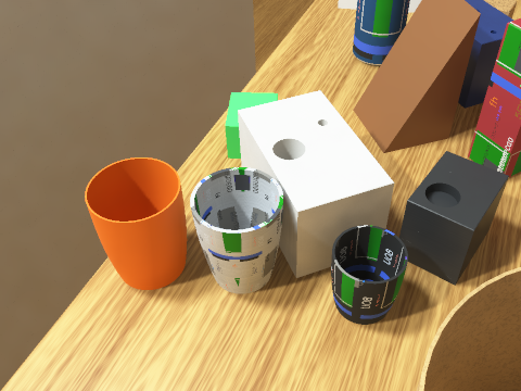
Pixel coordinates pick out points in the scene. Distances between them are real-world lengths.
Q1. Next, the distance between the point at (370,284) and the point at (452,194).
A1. 10.1 cm.

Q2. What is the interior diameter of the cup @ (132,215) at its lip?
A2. 5.9 cm.

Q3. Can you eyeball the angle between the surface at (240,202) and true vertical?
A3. 6 deg.

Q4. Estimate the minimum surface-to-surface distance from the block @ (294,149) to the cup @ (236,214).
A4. 0.3 cm.

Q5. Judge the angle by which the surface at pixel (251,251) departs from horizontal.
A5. 85 deg.

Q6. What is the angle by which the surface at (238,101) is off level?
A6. 0 deg.

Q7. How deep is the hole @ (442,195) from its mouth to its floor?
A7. 0.8 cm.

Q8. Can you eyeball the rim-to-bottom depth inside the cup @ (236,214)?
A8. 7.0 cm.

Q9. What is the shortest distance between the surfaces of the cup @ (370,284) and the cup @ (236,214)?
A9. 3.6 cm.

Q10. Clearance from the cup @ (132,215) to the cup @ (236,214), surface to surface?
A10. 0.7 cm.

